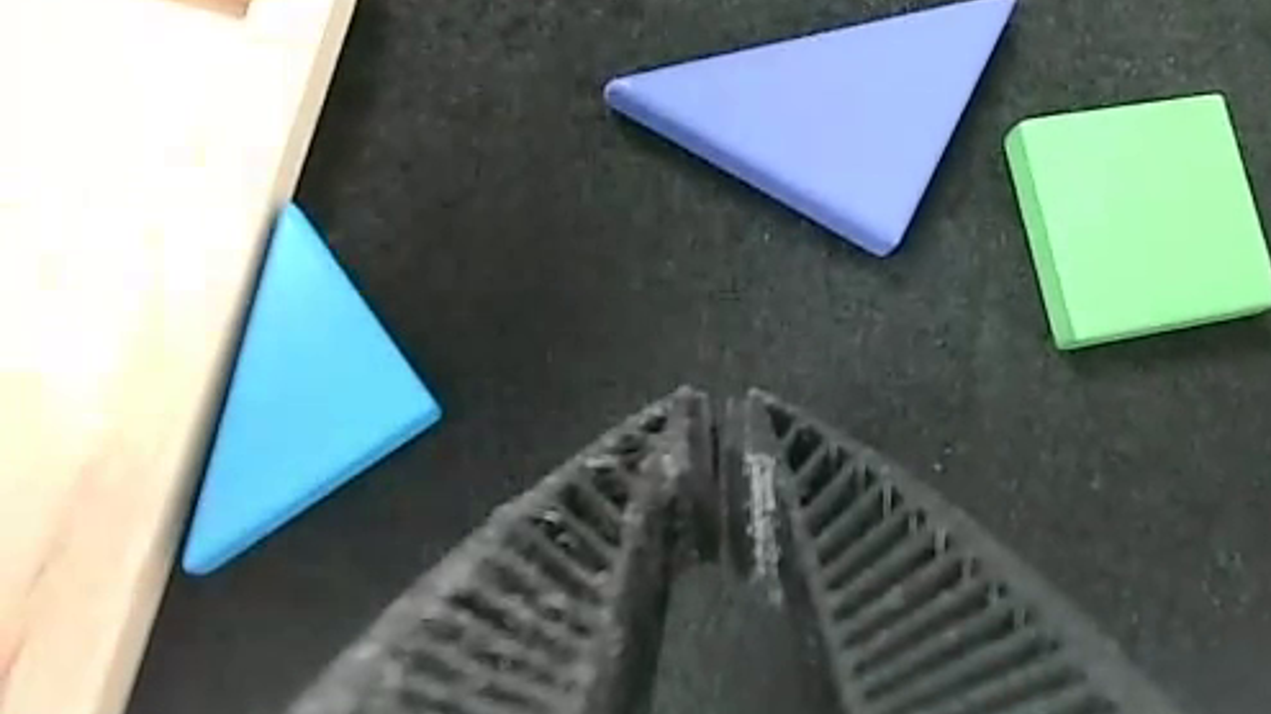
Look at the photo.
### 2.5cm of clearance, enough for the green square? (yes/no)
no

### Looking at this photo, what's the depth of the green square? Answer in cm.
17.7cm

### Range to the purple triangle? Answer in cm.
17.3cm

